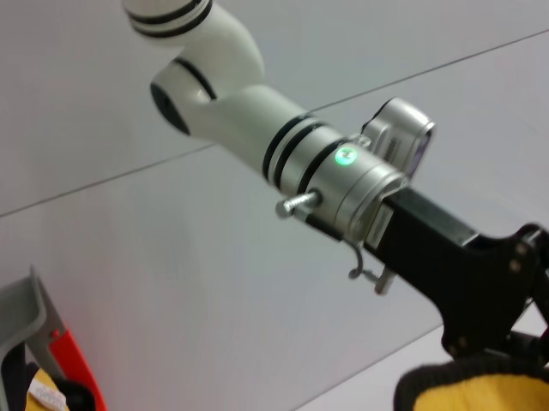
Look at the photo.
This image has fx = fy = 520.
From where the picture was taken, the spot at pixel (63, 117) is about 0.512 metres away.
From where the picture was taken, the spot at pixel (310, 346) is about 0.702 metres away.
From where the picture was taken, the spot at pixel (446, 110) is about 0.724 metres away.
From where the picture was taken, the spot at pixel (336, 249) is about 0.684 metres away.
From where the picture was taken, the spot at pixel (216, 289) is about 0.623 metres away.
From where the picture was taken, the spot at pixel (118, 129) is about 0.535 metres away.
